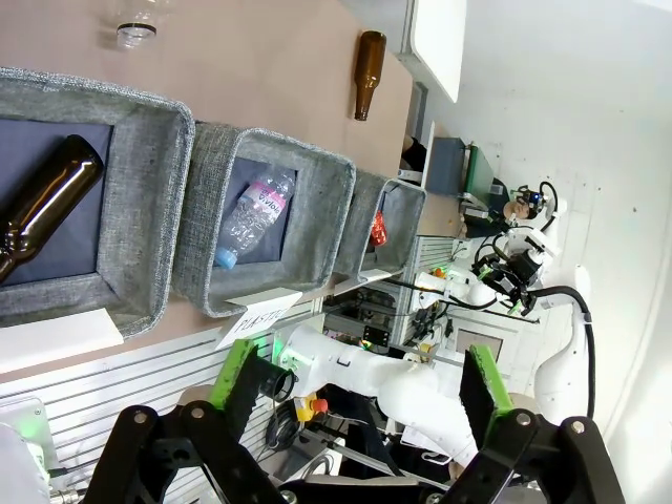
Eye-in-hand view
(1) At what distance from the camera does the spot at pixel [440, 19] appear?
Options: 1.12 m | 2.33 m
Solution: 1.12 m
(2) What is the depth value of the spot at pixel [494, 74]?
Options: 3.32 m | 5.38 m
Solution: 3.32 m
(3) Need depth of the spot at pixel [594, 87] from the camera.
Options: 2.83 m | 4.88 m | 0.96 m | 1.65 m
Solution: 2.83 m
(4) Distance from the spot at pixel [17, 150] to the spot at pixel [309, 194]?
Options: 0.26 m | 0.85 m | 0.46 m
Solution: 0.46 m
